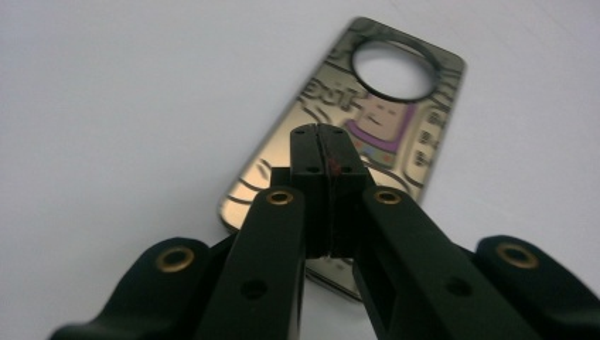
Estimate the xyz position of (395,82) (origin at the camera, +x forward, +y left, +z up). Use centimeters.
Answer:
(19.2, -6.1, 5.4)

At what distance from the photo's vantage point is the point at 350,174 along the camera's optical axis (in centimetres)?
8.2

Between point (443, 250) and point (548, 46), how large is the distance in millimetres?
252

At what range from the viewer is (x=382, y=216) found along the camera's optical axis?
0.072 meters

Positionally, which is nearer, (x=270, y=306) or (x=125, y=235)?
(x=270, y=306)

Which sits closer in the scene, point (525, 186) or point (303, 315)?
point (303, 315)

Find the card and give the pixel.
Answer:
(395, 121)

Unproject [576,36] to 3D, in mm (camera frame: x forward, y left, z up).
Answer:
(235, -214, 103)

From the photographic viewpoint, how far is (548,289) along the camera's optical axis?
54 millimetres

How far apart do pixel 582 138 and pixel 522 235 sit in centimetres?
8.8

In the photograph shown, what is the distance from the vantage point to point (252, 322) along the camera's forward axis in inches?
1.81

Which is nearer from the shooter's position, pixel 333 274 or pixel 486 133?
pixel 333 274

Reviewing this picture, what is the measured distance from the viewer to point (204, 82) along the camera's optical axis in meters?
0.177

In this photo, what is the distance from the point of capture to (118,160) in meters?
0.149

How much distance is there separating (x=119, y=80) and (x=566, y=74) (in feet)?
0.960

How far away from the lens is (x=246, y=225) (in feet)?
0.222

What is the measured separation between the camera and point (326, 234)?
8.6cm
